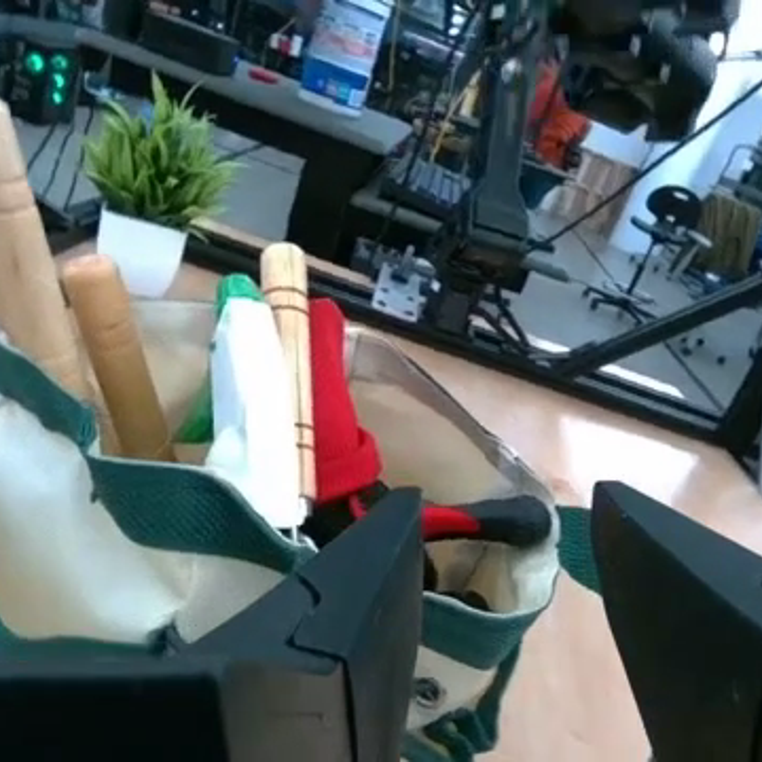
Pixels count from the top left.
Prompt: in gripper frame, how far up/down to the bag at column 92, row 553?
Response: down 42 mm

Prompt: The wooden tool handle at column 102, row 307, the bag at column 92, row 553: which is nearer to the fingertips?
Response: bag

